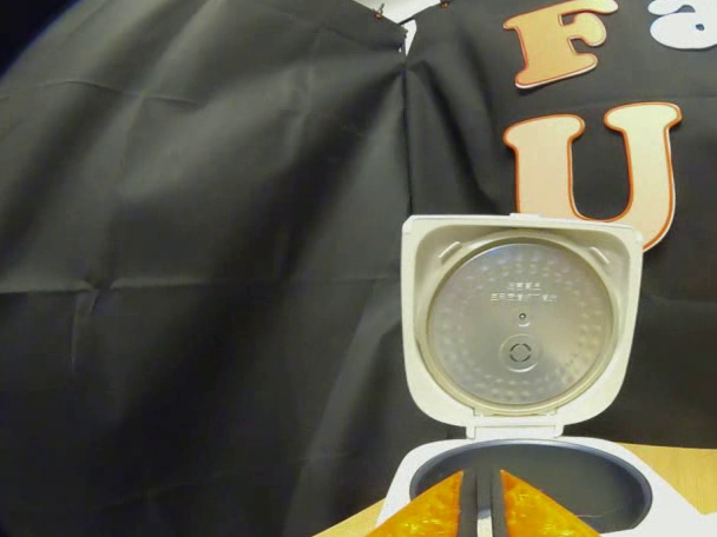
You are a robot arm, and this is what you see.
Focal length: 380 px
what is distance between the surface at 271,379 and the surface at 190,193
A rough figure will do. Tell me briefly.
About 16 inches, straight-line.
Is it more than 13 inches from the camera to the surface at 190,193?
yes
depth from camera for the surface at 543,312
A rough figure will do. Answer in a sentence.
It's roughly 13 inches from the lens.
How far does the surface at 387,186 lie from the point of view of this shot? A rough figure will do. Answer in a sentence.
The camera is 36 inches from the surface at 387,186.
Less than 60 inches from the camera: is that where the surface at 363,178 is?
yes
